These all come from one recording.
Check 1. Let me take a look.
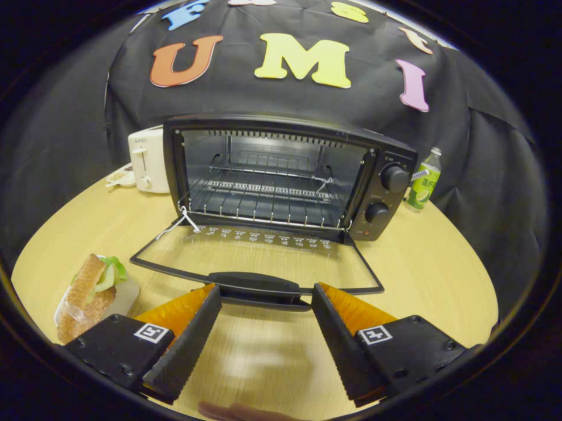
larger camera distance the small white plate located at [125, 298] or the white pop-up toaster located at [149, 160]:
the white pop-up toaster
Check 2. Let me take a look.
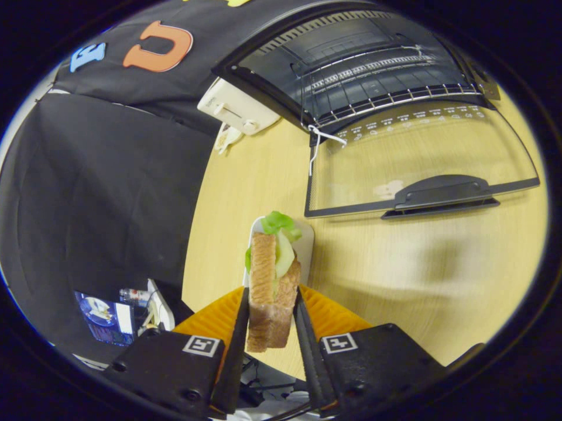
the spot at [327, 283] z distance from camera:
17.8cm
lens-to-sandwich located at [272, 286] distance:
11.1cm
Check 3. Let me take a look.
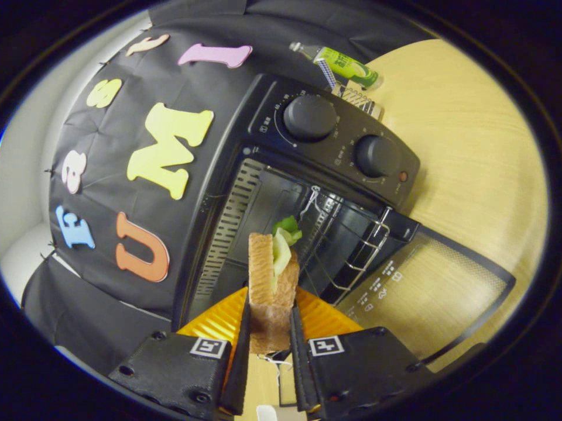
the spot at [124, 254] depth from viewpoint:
61.2cm
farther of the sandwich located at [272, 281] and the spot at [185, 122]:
the spot at [185, 122]
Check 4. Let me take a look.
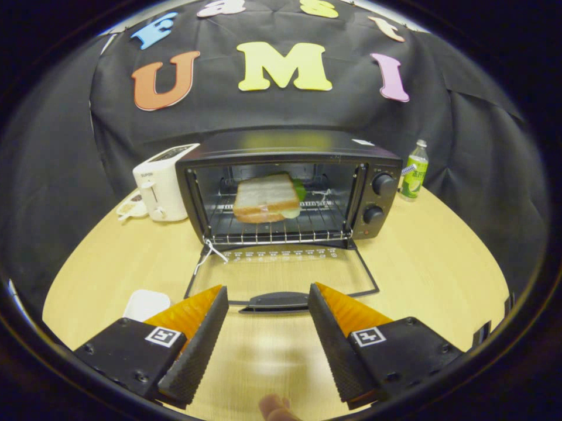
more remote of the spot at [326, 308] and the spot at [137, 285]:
the spot at [137, 285]
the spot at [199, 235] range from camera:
27.0cm
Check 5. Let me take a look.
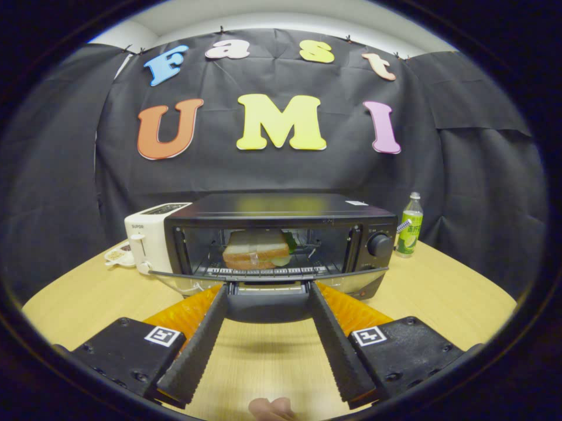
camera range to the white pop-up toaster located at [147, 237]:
29.1cm
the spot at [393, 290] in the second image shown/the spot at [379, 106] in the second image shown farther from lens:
the spot at [379, 106] in the second image shown
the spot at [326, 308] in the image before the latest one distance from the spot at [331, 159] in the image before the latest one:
18.4cm
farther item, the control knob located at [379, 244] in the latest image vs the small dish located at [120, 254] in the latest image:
the small dish
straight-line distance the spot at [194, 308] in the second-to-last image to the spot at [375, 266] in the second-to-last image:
26.2cm
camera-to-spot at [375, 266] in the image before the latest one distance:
26.1cm
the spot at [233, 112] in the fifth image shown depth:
64.1cm
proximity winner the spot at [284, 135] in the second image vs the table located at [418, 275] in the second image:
the table located at [418, 275] in the second image
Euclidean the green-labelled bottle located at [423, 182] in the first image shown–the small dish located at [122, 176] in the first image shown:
76.7cm
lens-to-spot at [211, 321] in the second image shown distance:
8.3cm
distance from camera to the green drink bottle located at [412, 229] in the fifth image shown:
39.7cm
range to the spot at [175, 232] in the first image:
25.0cm
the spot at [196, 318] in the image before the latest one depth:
8.5cm
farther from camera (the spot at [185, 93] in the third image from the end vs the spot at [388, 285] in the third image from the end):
the spot at [185, 93] in the third image from the end
